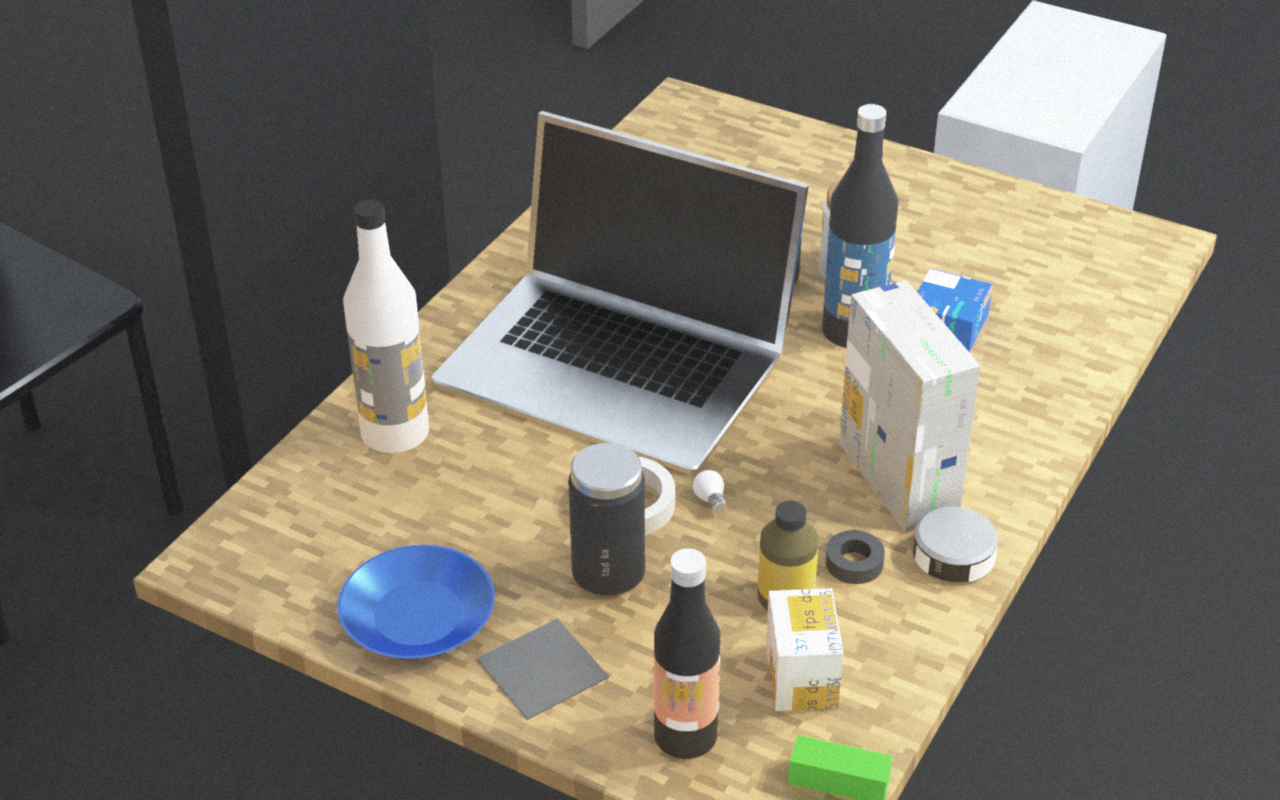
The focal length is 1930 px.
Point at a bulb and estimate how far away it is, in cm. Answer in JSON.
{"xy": [710, 490], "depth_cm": 204.7}
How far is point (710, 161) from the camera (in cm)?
218.8
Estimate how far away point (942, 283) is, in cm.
228.8
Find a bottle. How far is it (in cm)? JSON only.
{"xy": [686, 664], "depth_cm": 172.0}
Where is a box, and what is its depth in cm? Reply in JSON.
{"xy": [957, 303], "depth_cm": 225.8}
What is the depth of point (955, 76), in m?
4.51
